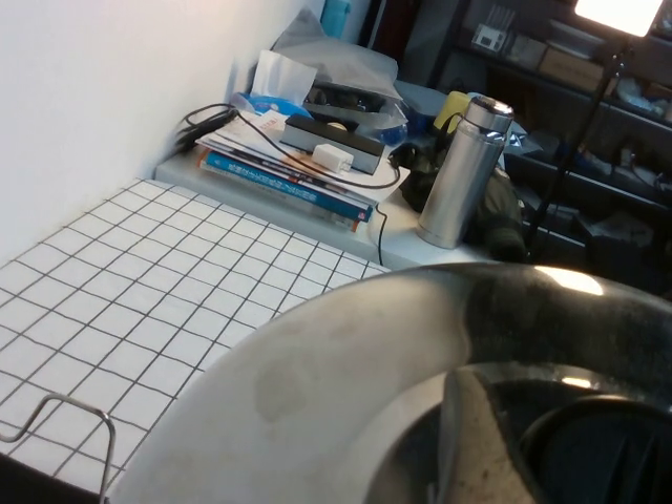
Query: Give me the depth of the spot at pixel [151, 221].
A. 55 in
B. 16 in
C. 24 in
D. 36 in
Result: D
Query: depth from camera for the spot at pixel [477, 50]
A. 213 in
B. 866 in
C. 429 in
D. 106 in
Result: D
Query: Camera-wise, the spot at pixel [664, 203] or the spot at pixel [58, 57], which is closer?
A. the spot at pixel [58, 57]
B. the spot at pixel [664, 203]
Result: A
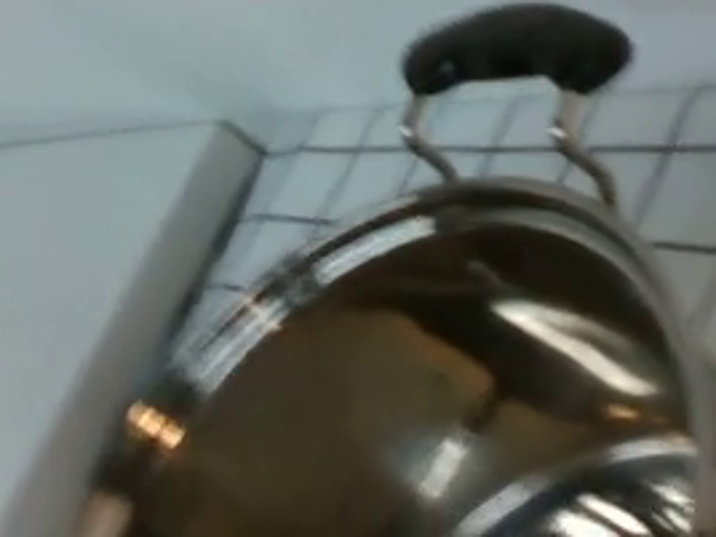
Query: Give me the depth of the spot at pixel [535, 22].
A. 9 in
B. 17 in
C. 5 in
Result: B
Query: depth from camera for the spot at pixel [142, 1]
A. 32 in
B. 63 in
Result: A
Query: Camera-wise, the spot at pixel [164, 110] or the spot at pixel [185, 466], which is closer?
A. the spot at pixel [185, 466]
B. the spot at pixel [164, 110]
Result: A
